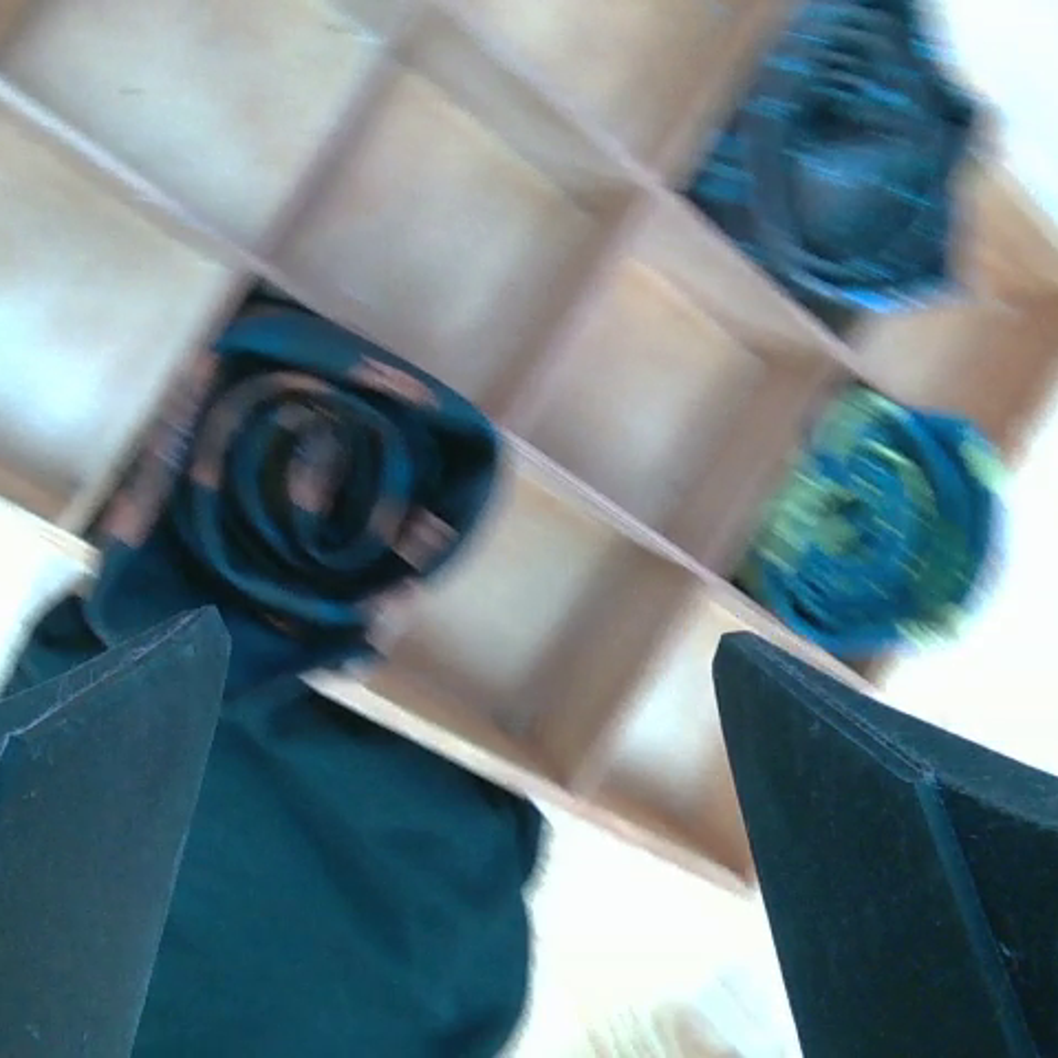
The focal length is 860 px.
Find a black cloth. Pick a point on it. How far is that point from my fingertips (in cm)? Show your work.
Where the fingertips would meet: pixel (463, 644), depth: about 14.9 cm
Black cloth: pixel (829, 175), depth: about 25.6 cm
Forward = object depth - fingertip depth = 25.6 - 14.9 = 10.7 cm
Right of the fingertips: about 10.9 cm
Down from the fingertips: about -12.7 cm
Straight-line distance = sqrt(forward^2 + right^2 + down^2) = sqrt(10.7^2 + 10.9^2 + (-12.7)^2) = 19.9 cm
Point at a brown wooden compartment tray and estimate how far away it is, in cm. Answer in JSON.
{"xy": [45, 197], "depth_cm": 24.1}
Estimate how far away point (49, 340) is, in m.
0.25
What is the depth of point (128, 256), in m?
0.25
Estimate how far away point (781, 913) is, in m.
0.12
